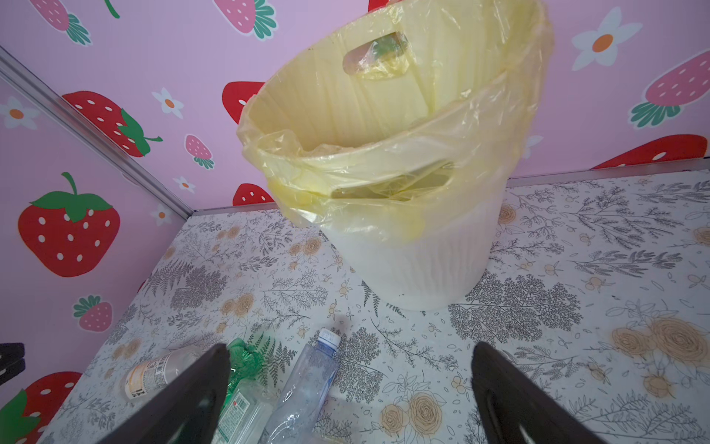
Where is the white label @ (235, 412) left-right relative to the gripper fingers, and how far? Roughly is fine. Spell it out.
=> fifteen centimetres left
Distance the end effector must still advance to draw even with the white label @ (235, 412)? Roughly is fine. Spell it out.
=> twelve centimetres
Looking through the gripper camera, what's the vertical distance between the gripper's aim line and the white label @ (235, 412)? Roughly is fine. Spell it out.
=> twenty-seven centimetres down
